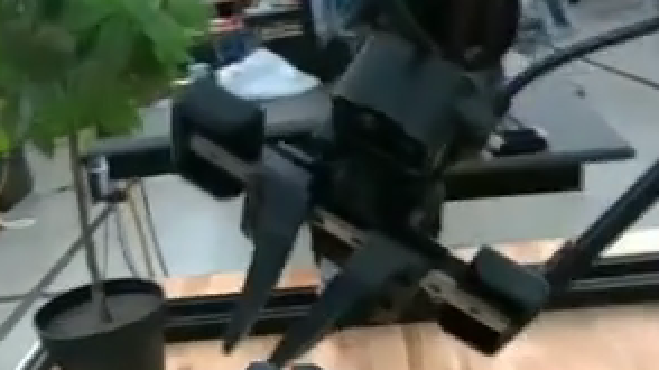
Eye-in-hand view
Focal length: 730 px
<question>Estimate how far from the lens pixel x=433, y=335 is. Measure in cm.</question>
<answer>That's 69.8 centimetres.</answer>
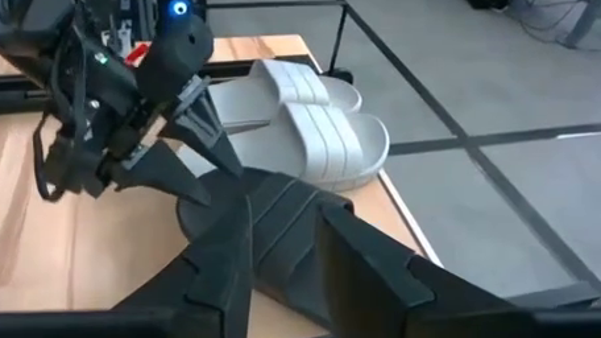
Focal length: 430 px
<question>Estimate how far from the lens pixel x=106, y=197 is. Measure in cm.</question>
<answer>That's 49.1 centimetres.</answer>
